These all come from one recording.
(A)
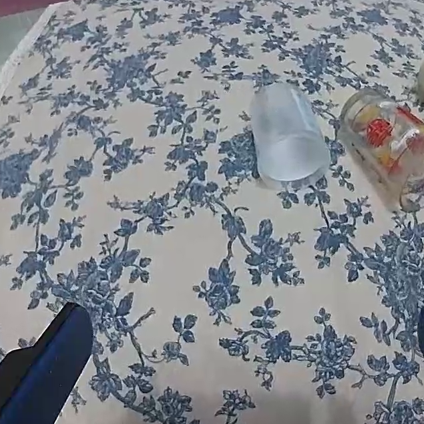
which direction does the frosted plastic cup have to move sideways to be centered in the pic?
left
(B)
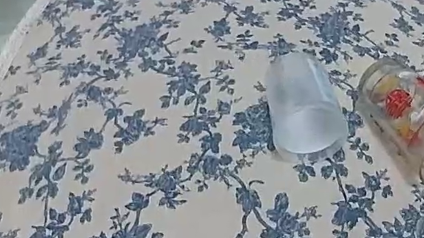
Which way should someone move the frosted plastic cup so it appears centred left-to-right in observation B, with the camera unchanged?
left
